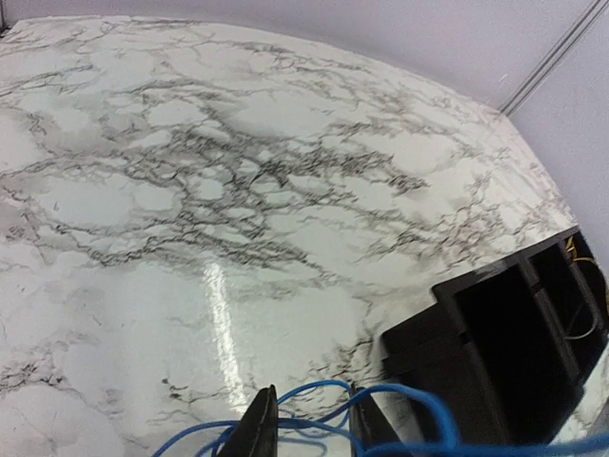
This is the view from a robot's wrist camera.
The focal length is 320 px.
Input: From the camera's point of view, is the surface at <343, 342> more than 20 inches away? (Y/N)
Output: N
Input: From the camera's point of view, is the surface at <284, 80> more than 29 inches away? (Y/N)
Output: N
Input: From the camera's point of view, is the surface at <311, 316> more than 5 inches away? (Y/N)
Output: Y
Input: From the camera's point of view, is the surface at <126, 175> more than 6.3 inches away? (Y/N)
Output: Y
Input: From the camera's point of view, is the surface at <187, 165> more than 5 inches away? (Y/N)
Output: Y
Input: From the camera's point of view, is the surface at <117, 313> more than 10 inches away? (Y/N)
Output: N
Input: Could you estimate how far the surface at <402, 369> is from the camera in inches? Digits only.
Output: 7.7
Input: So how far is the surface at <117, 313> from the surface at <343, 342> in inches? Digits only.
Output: 6.0
